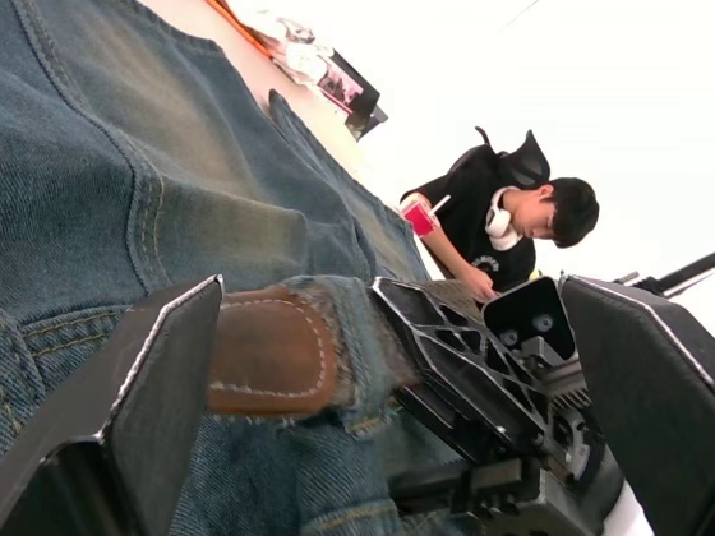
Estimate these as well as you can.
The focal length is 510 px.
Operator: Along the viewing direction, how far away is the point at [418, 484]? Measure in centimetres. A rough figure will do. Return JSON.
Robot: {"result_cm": 18}
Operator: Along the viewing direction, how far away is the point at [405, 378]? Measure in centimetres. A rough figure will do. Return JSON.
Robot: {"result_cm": 14}
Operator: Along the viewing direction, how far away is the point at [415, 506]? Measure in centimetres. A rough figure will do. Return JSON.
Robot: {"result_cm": 17}
